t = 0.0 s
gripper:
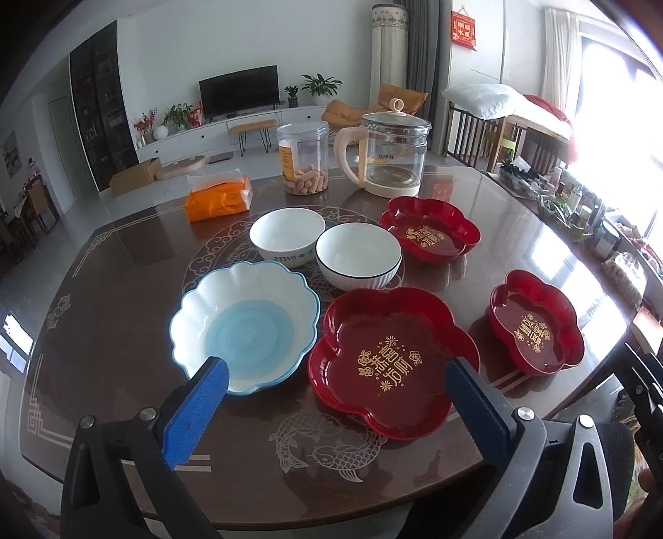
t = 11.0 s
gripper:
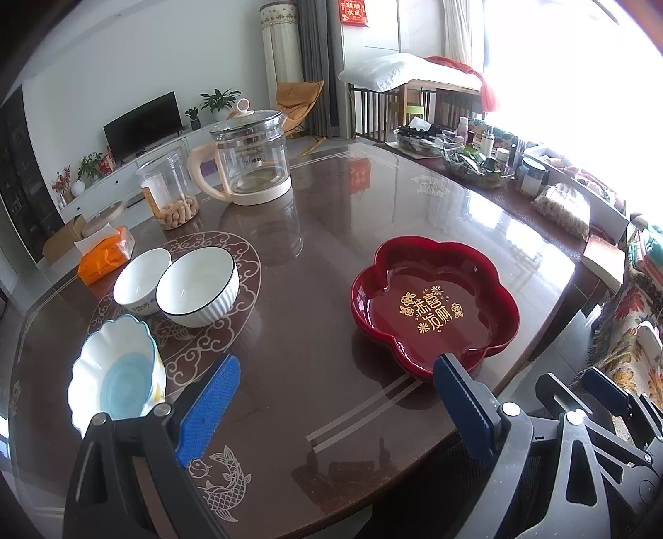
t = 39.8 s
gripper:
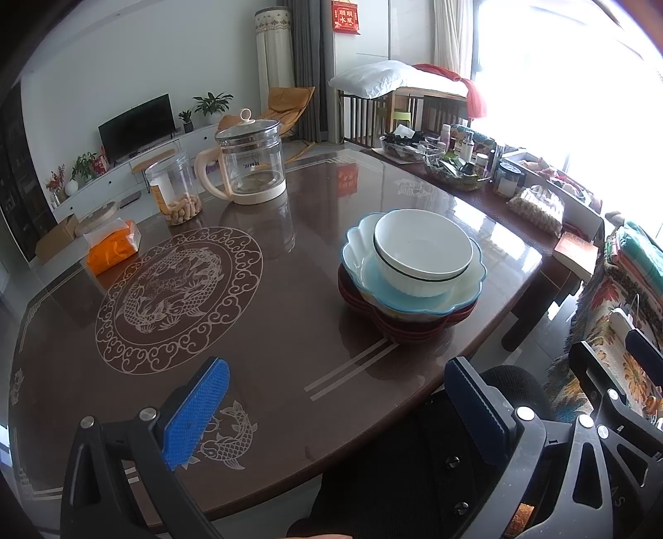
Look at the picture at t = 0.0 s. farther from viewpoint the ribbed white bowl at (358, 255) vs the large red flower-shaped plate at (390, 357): the ribbed white bowl
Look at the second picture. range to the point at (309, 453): 8 inches
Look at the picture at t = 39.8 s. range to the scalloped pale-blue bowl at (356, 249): 12 inches
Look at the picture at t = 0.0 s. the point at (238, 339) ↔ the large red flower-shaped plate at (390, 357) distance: 7 inches
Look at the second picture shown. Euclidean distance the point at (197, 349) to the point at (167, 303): 3 inches
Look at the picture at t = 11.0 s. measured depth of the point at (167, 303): 10 inches
